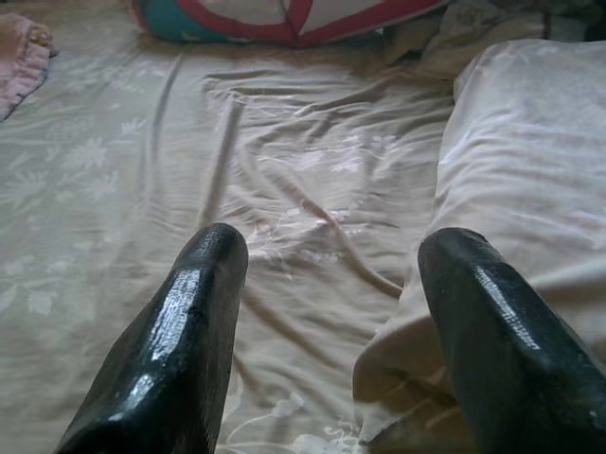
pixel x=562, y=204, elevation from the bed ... 12.1 centimeters
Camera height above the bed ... 37.7 centimeters
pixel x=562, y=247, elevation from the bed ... 12.4 centimeters
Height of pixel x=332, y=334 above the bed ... 0.0 centimeters
